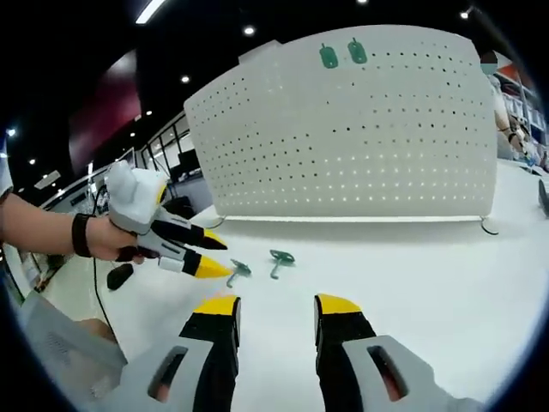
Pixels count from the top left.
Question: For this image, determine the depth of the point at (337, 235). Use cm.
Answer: 31.5

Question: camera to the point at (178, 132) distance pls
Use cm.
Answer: 430.8

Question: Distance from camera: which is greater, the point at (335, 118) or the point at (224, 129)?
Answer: point at (224, 129)

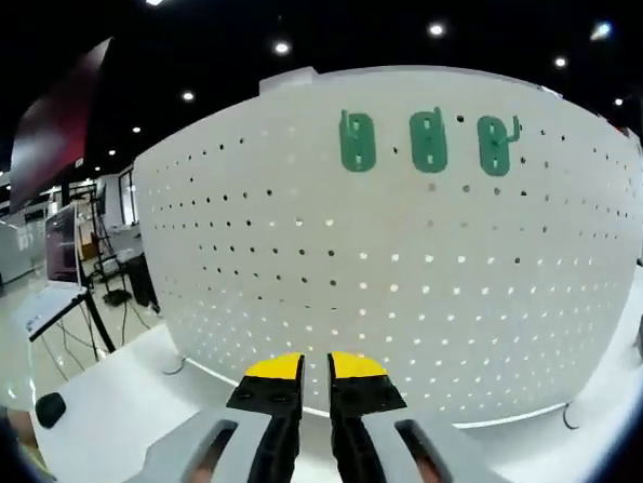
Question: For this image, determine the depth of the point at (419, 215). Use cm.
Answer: 15.0

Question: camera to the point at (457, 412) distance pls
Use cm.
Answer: 17.5

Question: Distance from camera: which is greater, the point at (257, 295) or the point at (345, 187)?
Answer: point at (257, 295)

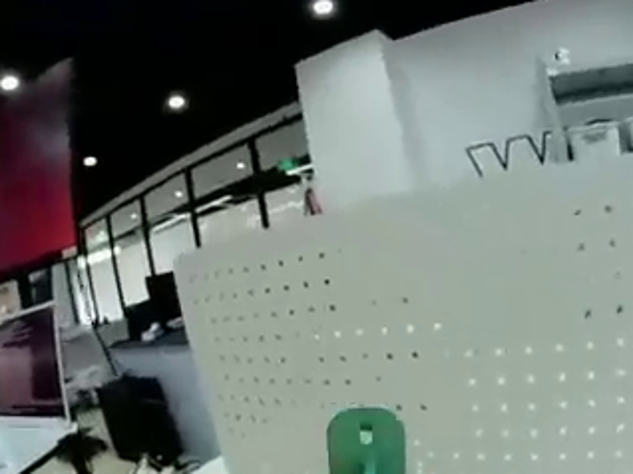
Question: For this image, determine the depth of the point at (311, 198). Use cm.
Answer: 284.4

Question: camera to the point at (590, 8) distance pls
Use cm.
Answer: 205.4

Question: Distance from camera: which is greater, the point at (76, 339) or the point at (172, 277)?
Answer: point at (76, 339)

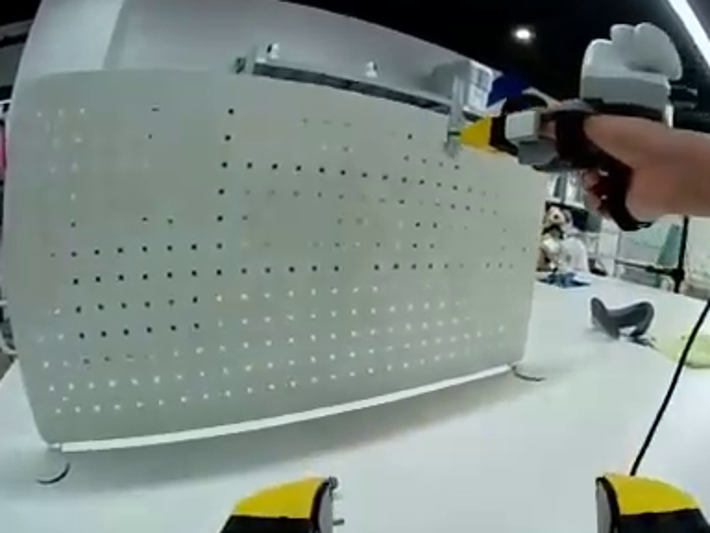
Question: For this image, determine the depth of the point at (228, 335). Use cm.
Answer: 39.0

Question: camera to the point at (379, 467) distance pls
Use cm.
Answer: 35.4

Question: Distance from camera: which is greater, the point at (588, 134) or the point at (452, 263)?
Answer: point at (452, 263)

